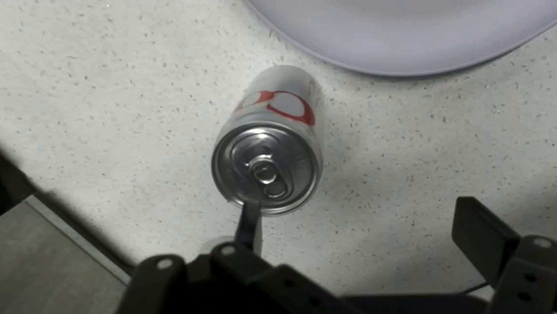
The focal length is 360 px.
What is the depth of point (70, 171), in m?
0.32
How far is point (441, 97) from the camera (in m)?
0.26
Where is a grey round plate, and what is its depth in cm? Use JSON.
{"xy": [382, 37], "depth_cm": 23.0}
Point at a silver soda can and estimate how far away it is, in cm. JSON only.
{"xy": [266, 161], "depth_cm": 17.2}
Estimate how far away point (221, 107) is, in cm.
27.3
